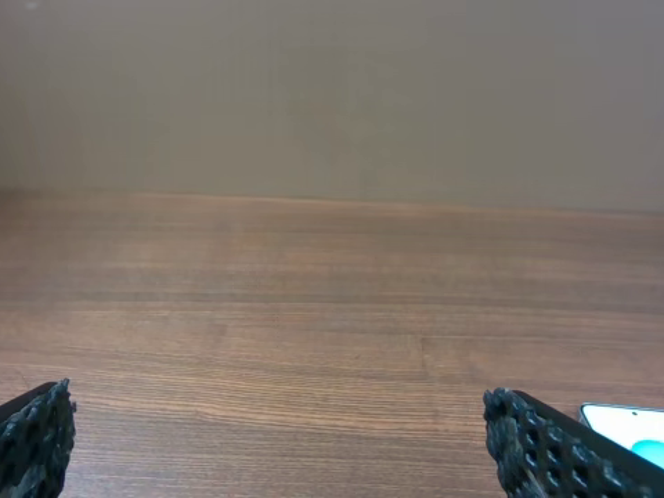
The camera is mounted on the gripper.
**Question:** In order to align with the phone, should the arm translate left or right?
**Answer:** Right.

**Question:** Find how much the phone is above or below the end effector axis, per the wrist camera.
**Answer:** Down by 16.0 centimeters.

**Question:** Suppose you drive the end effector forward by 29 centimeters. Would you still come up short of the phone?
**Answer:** No.

